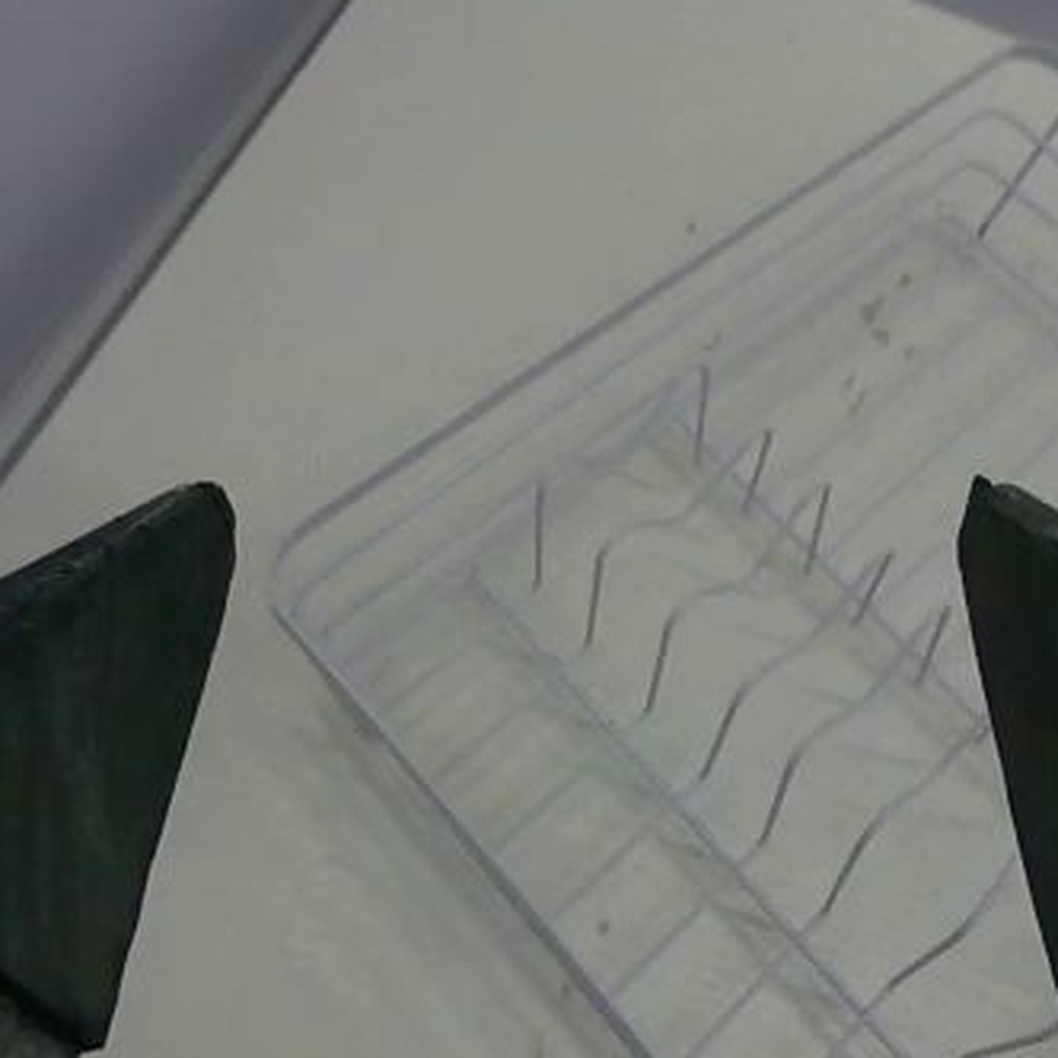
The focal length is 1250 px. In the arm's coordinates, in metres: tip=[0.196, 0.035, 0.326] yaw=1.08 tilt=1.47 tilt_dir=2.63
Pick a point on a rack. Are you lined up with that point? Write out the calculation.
Rack: at (645, 619)
Going straight down, the gripper lands at: (440, 997)
Gap right in the image ≈ 0.067 m
Gap up in the image ≈ 0.134 m
Image right, in the arm's axes = (cos(yaw), sin(yaw)) = (cos(1.08), sin(1.08)) = (0.471, 0.882)
Image up, in the arm's axes = (-sin(yaw), cos(yaw)) = (-0.882, 0.471)
Move = gap right * image right + gap up * image up = 0.067 * (0.471, 0.882) + 0.134 * (-0.882, 0.471) = (-0.087, 0.122) m
Goal = tip + move = (0.196, 0.035) + (-0.087, 0.122) = (0.109, 0.157) m
Length of the move = sqrt((-0.087)^2 + 0.122^2) = 0.150 m
Lined up (within 0.02 m)? 0.150 >= 0.02, so no
